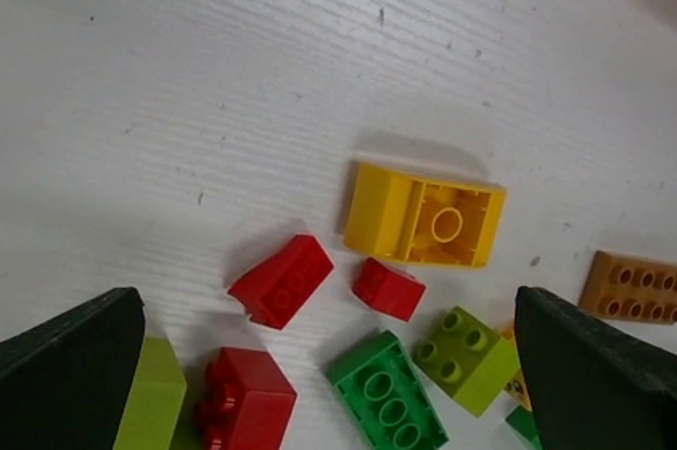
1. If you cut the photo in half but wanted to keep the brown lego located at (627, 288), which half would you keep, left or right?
Right
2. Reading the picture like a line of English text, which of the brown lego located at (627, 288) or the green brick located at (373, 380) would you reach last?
The brown lego
